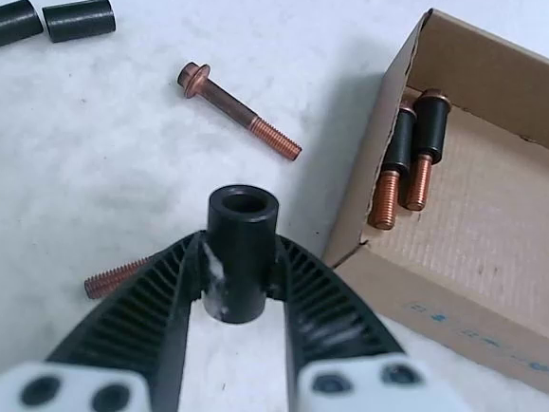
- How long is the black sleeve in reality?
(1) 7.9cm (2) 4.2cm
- (2)
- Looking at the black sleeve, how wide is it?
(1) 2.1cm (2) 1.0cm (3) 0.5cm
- (1)
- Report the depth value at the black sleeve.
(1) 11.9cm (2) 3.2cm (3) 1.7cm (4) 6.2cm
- (1)
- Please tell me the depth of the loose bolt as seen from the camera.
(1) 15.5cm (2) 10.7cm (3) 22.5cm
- (3)
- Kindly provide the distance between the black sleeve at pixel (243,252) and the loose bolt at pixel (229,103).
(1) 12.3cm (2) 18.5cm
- (1)
